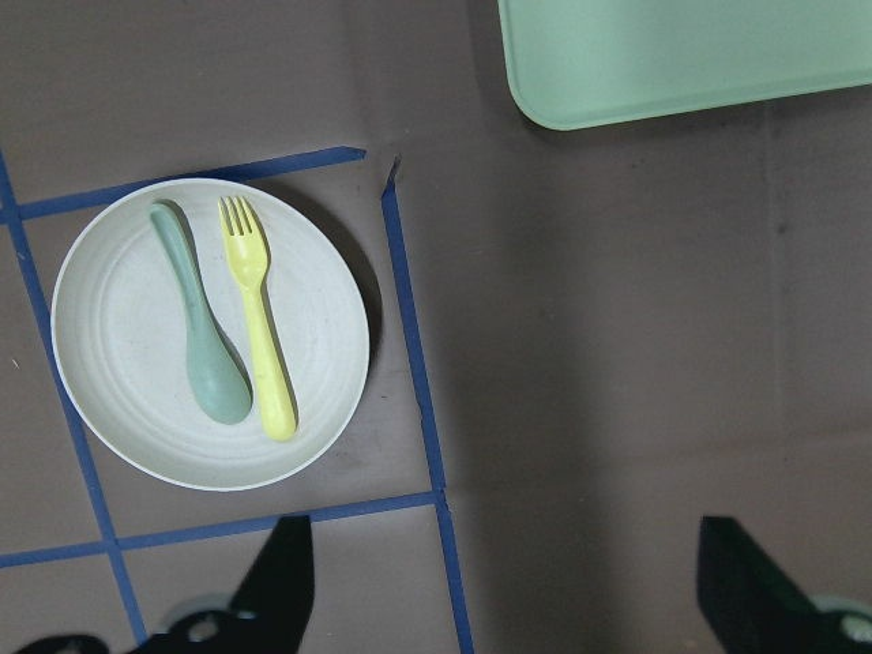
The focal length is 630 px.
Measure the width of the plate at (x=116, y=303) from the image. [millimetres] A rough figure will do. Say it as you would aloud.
two hundred five millimetres
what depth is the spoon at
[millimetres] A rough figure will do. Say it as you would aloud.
four hundred twenty-four millimetres
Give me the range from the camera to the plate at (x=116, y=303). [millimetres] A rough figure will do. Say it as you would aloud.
four hundred twenty millimetres
